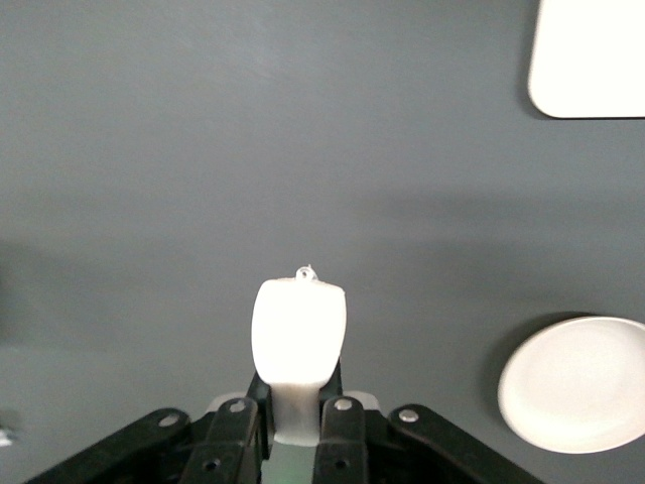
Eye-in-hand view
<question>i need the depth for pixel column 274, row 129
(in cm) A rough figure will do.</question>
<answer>Pixel column 274, row 129 sits about 42 centimetres away.</answer>
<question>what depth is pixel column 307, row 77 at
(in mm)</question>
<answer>Somewhere near 398 millimetres.</answer>
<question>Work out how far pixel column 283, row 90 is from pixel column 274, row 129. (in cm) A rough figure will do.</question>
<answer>That's roughly 4 centimetres.</answer>
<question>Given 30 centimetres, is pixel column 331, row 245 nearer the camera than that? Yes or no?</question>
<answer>No</answer>
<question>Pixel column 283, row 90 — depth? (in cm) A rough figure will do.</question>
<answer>40 centimetres.</answer>
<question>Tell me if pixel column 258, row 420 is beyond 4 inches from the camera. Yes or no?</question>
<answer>Yes</answer>
